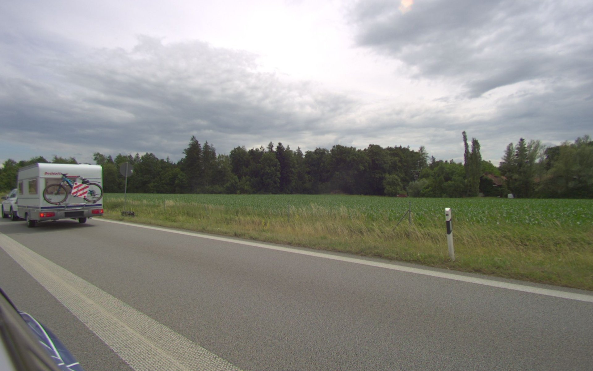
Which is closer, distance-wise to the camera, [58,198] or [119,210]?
[58,198]

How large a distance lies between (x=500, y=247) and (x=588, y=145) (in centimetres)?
9151

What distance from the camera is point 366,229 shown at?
1289 centimetres

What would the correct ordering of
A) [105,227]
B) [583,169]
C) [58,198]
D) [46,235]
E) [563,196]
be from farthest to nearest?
[563,196], [583,169], [105,227], [46,235], [58,198]

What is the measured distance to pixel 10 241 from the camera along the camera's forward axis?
926 cm

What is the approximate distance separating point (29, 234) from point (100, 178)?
326cm

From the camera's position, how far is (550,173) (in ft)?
248

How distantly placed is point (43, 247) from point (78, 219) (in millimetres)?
2170

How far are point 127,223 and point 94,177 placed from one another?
3849 millimetres

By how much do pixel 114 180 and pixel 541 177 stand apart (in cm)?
9873

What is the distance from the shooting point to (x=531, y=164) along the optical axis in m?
79.7

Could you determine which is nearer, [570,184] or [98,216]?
[98,216]

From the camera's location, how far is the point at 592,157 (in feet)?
233

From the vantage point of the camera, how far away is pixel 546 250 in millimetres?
8537

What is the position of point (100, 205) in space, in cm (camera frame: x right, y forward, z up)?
(-672, 1084, -71)

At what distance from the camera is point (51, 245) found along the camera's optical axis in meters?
8.49

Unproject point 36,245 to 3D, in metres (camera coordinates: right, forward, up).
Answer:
(-7.11, 8.59, -1.66)

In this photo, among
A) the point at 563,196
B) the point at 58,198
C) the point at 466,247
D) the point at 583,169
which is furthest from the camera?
the point at 563,196

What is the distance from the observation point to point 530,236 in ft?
30.9

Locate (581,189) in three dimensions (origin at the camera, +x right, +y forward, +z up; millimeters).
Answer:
(68399, 72766, -1272)

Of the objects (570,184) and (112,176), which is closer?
(112,176)

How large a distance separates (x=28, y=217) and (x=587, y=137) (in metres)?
103

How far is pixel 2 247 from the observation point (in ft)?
27.3
